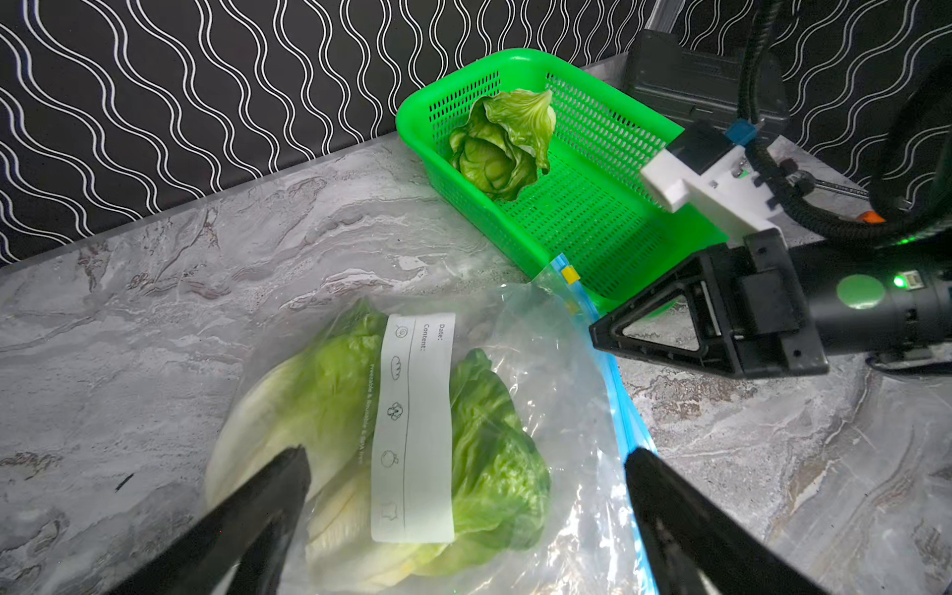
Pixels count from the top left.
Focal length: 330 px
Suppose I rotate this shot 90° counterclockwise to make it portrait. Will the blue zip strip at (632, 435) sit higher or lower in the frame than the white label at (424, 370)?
higher
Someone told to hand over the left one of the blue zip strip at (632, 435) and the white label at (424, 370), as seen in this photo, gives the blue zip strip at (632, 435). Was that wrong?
yes
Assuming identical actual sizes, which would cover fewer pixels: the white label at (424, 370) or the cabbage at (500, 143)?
the cabbage
